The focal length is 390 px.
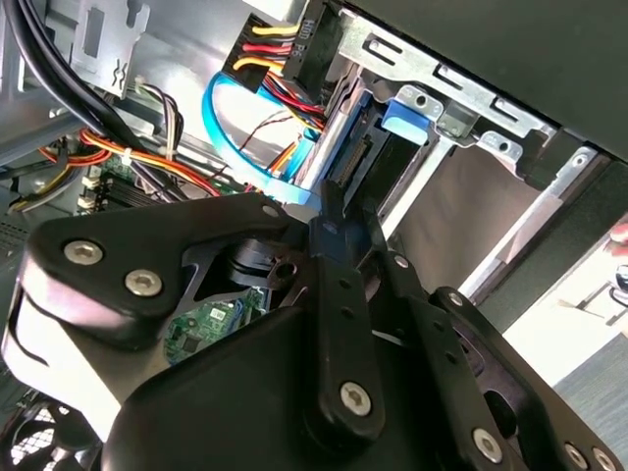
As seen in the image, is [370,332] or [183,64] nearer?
[370,332]

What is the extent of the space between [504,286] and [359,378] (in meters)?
0.109

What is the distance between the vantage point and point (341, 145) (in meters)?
0.158

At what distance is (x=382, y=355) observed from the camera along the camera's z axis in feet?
0.286

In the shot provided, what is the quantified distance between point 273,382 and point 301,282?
36 mm

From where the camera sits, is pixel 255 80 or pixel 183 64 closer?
pixel 255 80

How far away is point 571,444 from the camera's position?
0.263 ft

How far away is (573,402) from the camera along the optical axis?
1621 millimetres

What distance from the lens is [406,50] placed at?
118 millimetres

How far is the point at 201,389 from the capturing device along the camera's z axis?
0.061m

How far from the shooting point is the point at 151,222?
86 millimetres

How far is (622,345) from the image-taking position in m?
1.457

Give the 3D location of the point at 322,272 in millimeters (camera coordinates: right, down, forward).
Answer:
(2, 9, 94)

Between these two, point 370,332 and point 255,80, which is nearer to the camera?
point 370,332

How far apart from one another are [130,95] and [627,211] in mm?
307

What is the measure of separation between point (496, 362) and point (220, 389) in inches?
2.87

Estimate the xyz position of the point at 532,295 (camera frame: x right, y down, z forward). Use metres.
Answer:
(0.088, 0.025, 0.155)
